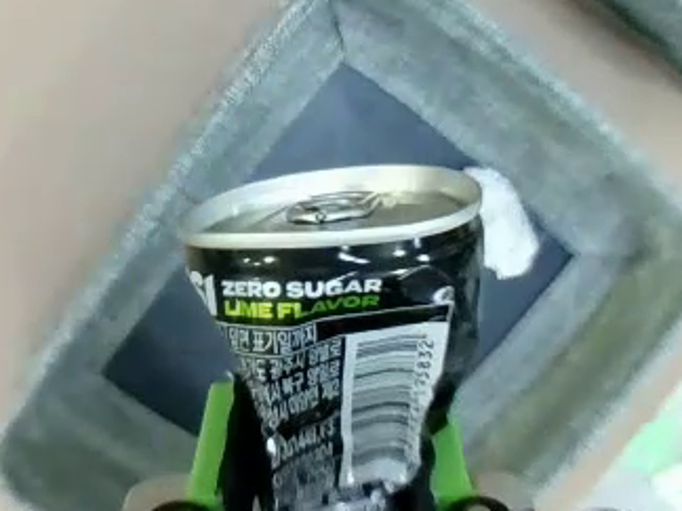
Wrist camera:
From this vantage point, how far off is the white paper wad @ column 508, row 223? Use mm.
Somewhere near 358 mm.
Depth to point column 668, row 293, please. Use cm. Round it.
That's 34 cm.
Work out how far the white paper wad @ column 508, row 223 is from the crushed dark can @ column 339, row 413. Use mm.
I'd say 257 mm.
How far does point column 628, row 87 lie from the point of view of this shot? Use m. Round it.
I'd estimate 0.38 m.
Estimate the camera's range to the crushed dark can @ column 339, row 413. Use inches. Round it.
Close to 5 in.
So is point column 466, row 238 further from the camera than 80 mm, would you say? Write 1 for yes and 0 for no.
1
